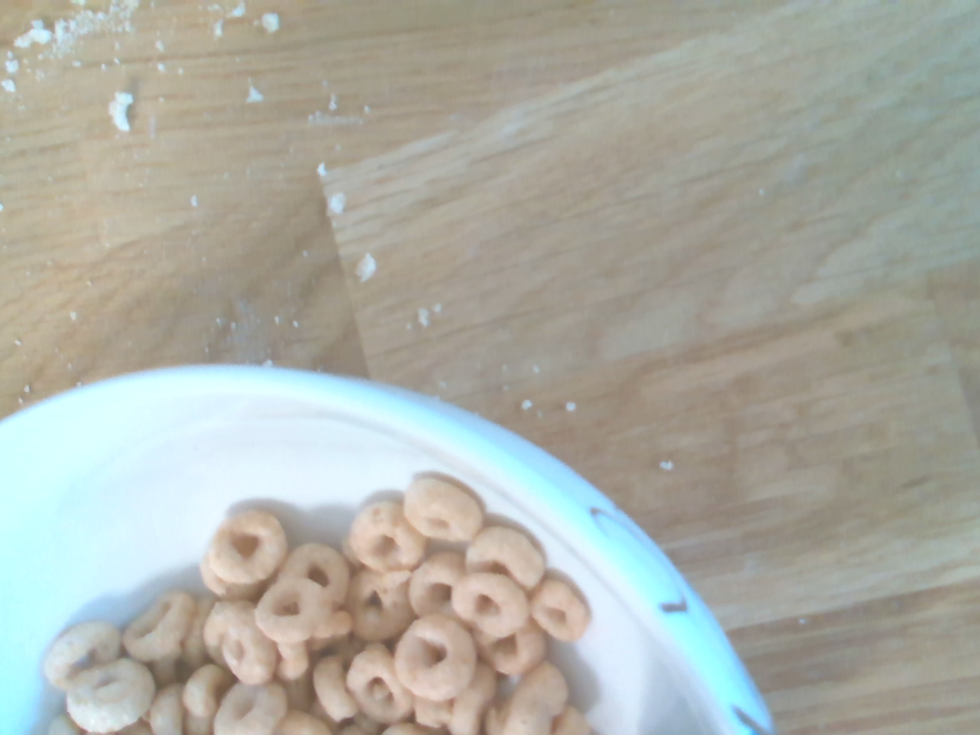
Query: Not the length, the width: how wide is the cereal at x=440, y=509?
Result: 0.5 inches
